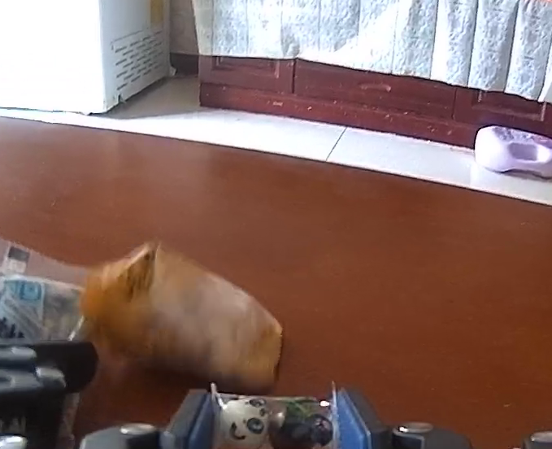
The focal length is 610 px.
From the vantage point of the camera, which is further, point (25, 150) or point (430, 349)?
point (25, 150)

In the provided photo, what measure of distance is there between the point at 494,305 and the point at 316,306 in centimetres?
9.5

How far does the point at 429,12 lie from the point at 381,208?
4.844 ft

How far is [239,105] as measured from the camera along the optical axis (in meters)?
2.037

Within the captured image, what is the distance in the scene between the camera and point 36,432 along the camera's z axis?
13.0cm

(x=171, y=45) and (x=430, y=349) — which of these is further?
(x=171, y=45)

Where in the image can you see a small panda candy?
(280, 426)

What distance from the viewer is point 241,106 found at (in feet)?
6.683

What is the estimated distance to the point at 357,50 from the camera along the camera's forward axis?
5.967ft

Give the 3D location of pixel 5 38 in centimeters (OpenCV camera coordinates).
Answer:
(-94.4, -66.4, 189.7)

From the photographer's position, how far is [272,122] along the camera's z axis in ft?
6.413

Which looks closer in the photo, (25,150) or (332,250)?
(332,250)

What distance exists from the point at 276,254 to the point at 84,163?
7.59 inches

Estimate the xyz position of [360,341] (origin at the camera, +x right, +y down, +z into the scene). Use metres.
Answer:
(0.039, 0.053, 0.271)

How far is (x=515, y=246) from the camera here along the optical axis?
0.355m

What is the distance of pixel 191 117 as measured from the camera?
1956 mm

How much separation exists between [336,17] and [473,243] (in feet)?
5.155

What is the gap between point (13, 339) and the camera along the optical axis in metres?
0.197
